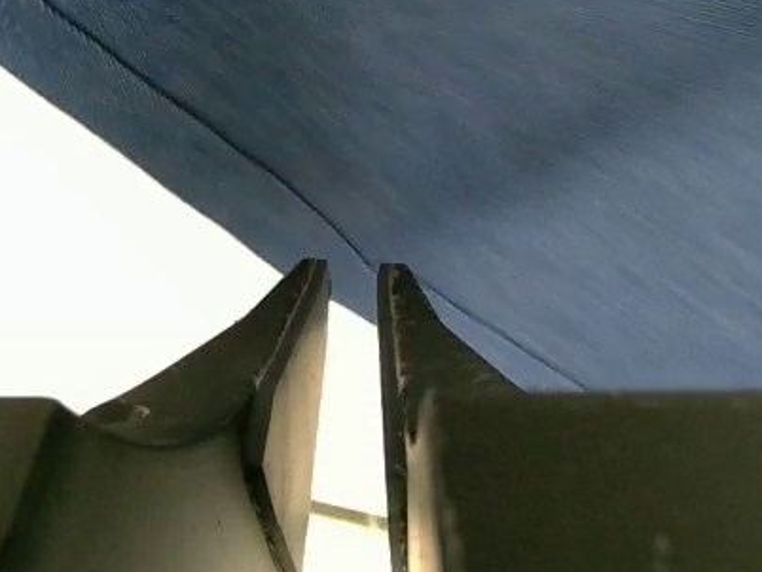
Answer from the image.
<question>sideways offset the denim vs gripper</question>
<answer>right 0.048m</answer>
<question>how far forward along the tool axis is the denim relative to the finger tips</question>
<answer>0.033m</answer>
